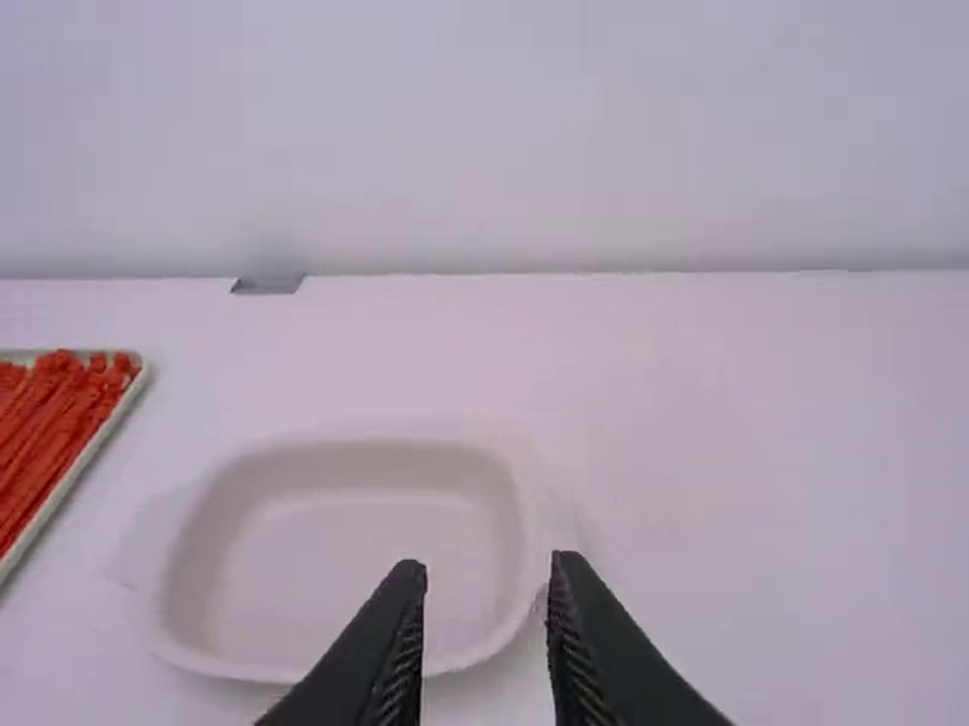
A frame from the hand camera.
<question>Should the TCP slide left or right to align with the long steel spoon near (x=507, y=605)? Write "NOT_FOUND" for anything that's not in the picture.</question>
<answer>NOT_FOUND</answer>
